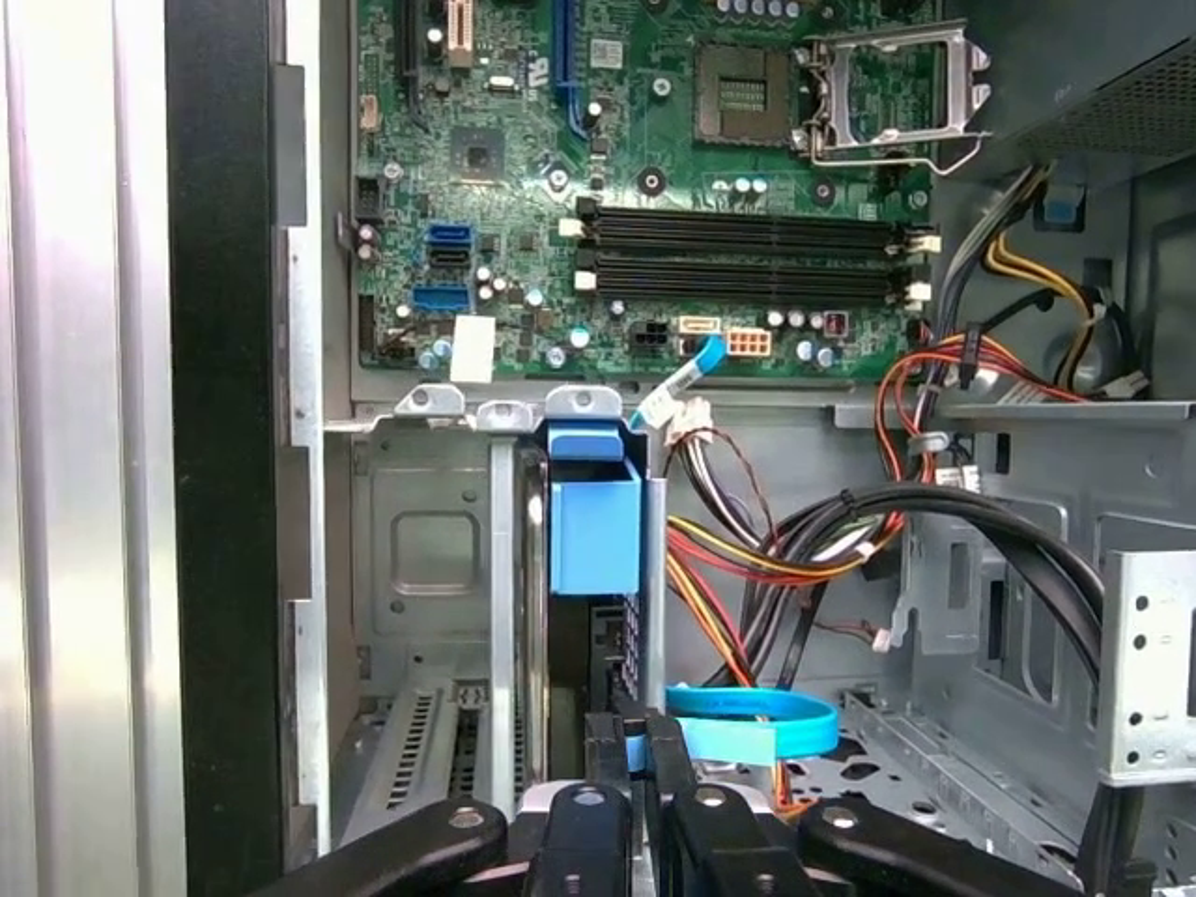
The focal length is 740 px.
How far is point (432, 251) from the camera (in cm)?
29.2
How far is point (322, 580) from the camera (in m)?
0.15
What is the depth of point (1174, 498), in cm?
20.5
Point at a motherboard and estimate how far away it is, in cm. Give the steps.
Position in the image: (583, 172)
Edges: (355, 190), (929, 190)
Apparent size = 929 − 355 = 574 px
Physical size ≈ 24.2 cm
Depth = focal length × physical size ÷ apparent size = 740 × 24.2 ÷ 574 = 31.2 cm
